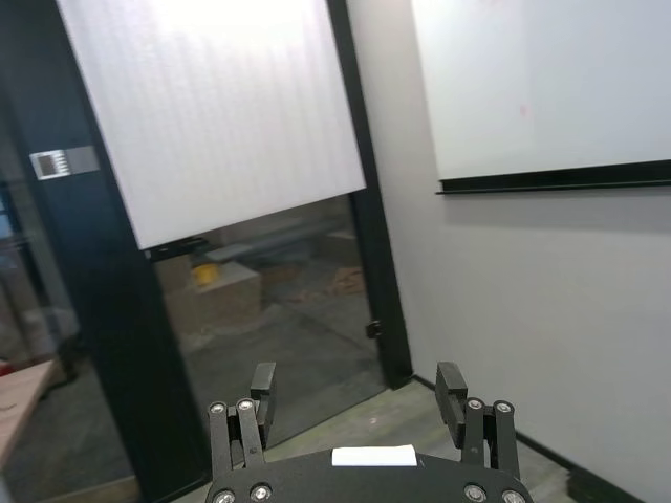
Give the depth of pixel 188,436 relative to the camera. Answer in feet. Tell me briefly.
Depth: 5.5 ft.

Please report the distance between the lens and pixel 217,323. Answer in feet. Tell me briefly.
Estimated at 5.5 ft.

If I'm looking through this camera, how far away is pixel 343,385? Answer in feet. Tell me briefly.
The camera is 6.4 ft from pixel 343,385.

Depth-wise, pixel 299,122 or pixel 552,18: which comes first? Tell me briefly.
The nearer one is pixel 552,18.

